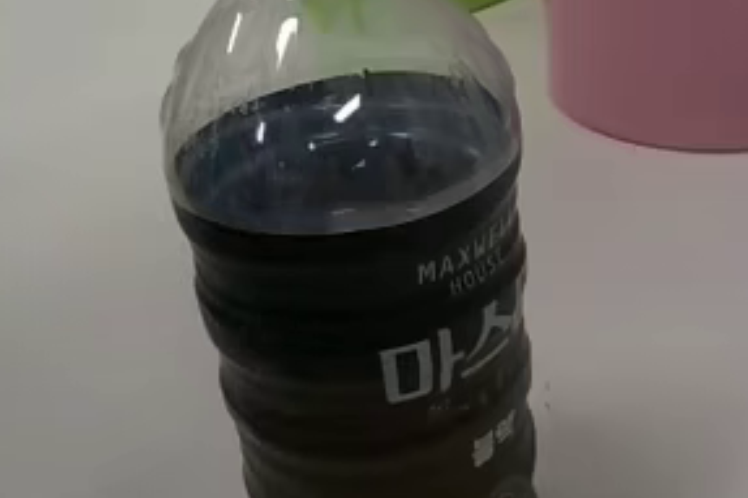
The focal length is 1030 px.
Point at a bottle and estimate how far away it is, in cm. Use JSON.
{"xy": [340, 170], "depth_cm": 17.1}
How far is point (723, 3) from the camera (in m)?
0.385
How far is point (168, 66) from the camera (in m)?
0.575
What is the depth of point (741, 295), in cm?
33.7
